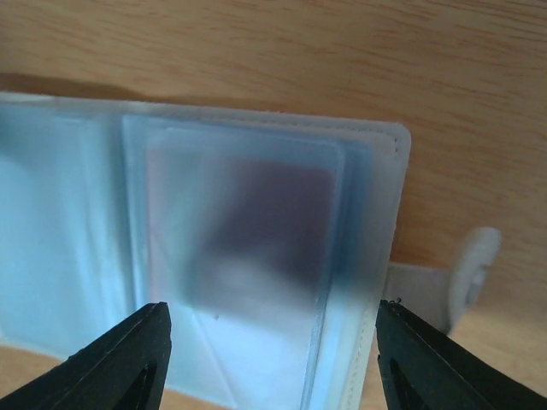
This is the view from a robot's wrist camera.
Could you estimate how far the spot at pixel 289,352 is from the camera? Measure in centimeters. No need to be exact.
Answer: Looks like 11 cm.
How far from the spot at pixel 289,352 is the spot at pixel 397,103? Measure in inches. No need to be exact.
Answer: Straight line: 3 in.
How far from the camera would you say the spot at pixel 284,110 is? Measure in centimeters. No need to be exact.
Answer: Looks like 9 cm.
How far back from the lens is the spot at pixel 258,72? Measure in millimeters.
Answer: Roughly 91 mm.
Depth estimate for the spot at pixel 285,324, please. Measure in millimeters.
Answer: 108 mm.
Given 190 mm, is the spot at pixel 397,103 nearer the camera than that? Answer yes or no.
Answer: yes
